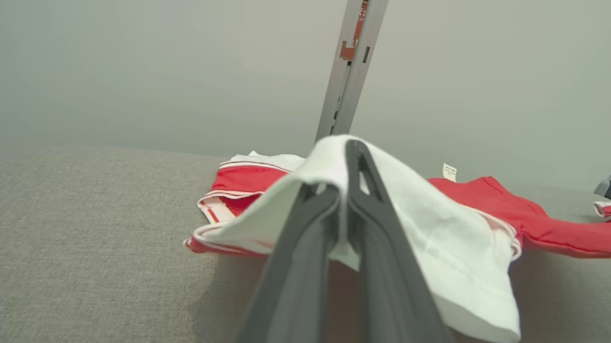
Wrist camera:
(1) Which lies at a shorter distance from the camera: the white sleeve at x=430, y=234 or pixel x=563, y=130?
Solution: the white sleeve at x=430, y=234
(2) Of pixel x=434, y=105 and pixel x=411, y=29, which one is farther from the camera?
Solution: pixel x=434, y=105
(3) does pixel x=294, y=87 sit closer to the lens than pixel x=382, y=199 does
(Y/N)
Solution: N
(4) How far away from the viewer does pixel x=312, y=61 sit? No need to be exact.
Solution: ~68 centimeters
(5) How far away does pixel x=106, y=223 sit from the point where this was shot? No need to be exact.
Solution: ~32 centimeters
